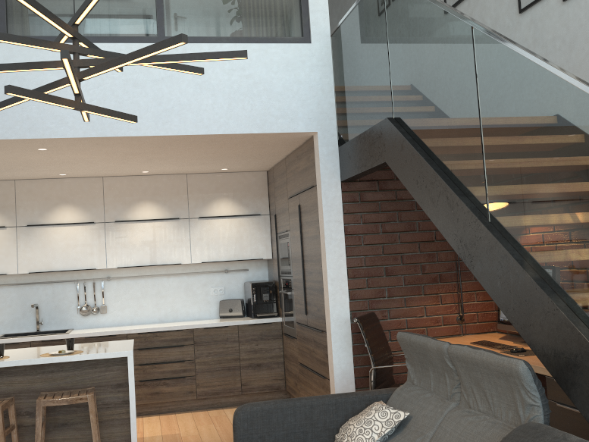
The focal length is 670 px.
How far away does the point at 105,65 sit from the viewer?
2.20 m

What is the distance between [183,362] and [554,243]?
4656mm

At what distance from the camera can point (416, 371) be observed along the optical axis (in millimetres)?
3709

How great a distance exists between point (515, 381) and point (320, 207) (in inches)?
108

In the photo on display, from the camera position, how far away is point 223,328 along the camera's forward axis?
6.73 meters

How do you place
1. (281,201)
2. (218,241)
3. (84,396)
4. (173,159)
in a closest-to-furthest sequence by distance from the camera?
(84,396) < (173,159) < (281,201) < (218,241)

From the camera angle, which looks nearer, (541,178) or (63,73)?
(541,178)

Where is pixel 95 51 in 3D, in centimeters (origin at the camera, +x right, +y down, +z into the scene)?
(-71, -61, 236)

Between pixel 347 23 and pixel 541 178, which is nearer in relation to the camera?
pixel 541 178

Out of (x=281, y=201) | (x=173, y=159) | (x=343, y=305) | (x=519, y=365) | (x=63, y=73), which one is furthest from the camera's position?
(x=281, y=201)

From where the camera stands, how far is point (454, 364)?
3.19 meters

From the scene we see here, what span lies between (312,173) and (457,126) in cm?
211

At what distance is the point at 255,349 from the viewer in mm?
6792

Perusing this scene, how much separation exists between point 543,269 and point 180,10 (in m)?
3.48

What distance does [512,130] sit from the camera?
293 cm

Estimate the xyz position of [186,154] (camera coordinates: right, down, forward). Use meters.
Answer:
(-0.95, -0.58, 5.82)

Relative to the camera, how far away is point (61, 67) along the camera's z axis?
7.56 feet

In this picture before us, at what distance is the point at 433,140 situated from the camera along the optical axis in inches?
145

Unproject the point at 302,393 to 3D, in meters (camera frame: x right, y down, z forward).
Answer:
(0.07, 1.57, 6.15)

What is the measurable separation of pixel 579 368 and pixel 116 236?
17.0ft

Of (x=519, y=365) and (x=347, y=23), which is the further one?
(x=347, y=23)

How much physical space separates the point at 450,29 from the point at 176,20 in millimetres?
2415

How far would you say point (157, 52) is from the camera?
2067 millimetres
